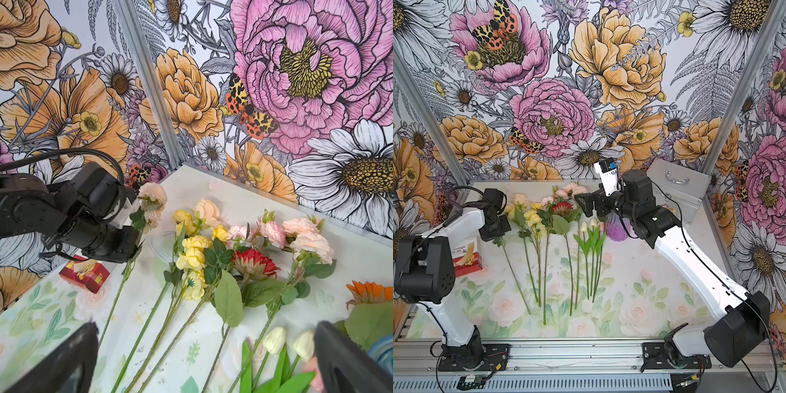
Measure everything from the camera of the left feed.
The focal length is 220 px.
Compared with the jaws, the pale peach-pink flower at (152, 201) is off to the left.
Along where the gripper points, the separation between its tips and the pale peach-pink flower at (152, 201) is 0.399 m.
